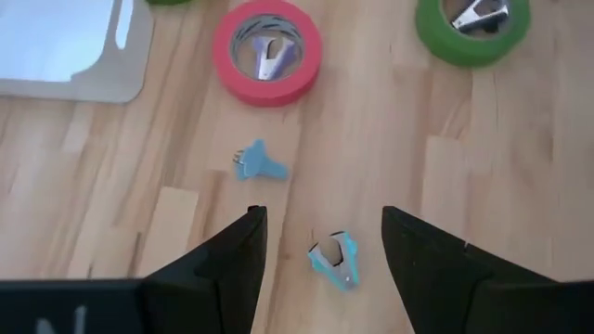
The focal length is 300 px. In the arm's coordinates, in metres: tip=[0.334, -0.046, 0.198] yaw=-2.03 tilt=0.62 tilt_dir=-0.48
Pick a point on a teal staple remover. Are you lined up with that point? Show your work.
Teal staple remover: pixel (337, 259)
Where the gripper would land if it went straight down: (308, 241)
Gap right in the image ≈ 0.030 m
Gap up in the image ≈ -0.018 m
Image right, in the arm's axes = (cos(yaw), sin(yaw)) = (cos(-2.03), sin(-2.03)) = (-0.443, -0.896)
Image up, in the arm's axes = (-sin(yaw), cos(yaw)) = (0.896, -0.443)
Move = gap right × image right + gap up × image up = 0.030 × (-0.443, -0.896) + (-0.018) × (0.896, -0.443) = (-0.029, -0.019) m
New position = tip + move = (0.334, -0.046) + (-0.029, -0.019) = (0.305, -0.065) m
Length of the move = √((-0.029)² + (-0.019)²) = 0.035 m
Lined up (within 0.02 m)? 0.035 ≥ 0.02, so no
